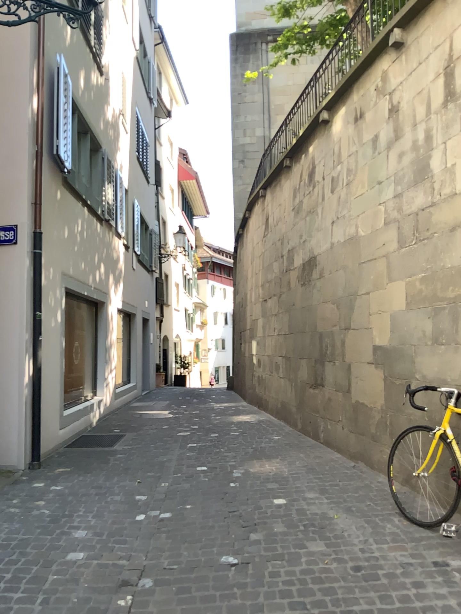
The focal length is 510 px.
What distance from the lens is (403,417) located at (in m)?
4.36

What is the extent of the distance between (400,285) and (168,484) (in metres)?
2.72

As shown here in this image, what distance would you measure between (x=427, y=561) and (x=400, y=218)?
9.03ft

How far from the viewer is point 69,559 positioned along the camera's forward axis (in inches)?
123

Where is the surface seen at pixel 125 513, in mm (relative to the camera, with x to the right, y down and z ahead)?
(-810, 1582, 3885)

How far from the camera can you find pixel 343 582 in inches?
108

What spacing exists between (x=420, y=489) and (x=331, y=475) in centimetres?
109

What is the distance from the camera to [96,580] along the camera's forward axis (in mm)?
2863

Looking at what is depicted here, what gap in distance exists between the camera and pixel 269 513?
3.81 m

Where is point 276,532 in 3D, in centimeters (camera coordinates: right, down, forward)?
(30, 153, 345)

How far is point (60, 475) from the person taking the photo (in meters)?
4.88

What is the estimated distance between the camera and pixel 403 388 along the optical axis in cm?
438

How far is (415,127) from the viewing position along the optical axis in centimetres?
436

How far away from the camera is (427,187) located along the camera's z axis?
4098mm

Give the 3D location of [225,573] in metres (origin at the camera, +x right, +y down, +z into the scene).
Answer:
(-0.03, 1.52, 2.91)
